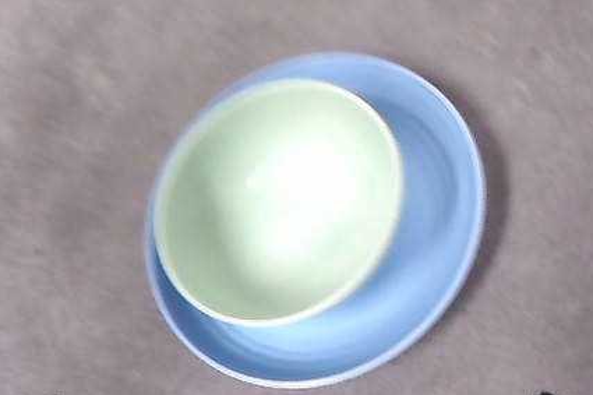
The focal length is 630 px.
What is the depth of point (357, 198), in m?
0.36
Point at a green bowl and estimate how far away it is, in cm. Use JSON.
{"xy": [281, 189], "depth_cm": 38.4}
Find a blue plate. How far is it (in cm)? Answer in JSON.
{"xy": [334, 346], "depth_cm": 34.9}
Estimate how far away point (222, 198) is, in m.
0.38
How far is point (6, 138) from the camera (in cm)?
49.4
